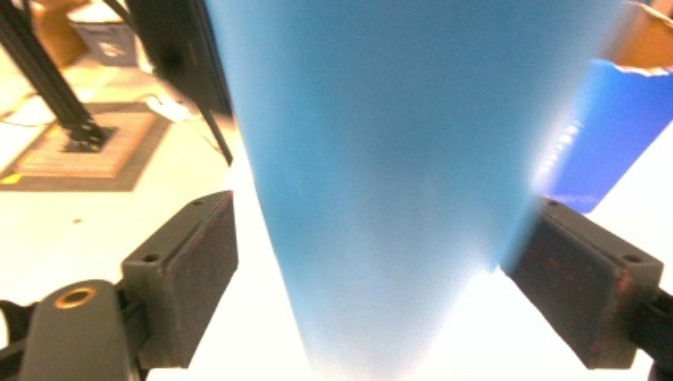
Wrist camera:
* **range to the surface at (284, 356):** 26.2 centimetres.
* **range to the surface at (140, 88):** 190.5 centimetres.
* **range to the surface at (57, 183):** 138.1 centimetres.
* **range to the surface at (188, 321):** 7.2 centimetres.
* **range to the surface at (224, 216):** 9.2 centimetres.
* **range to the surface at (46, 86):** 133.2 centimetres.
